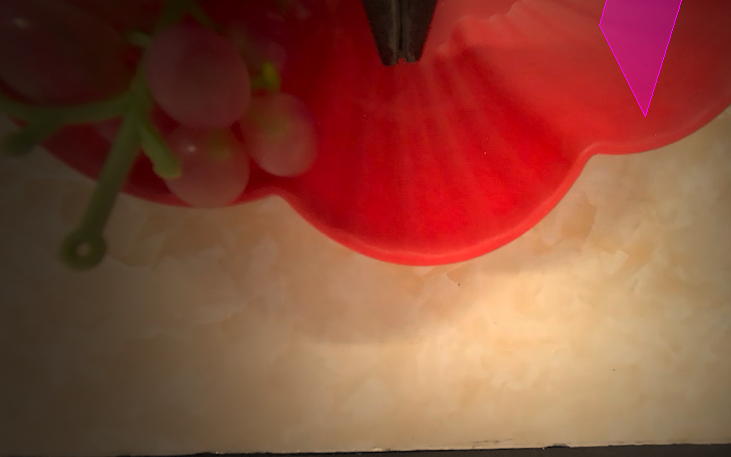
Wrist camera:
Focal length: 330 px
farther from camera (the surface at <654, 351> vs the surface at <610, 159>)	surface at <654, 351>
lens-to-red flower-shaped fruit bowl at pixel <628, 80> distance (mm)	94
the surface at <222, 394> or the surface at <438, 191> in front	surface at <438, 191>
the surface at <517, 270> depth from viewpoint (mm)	148
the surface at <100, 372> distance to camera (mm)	153
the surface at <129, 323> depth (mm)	149
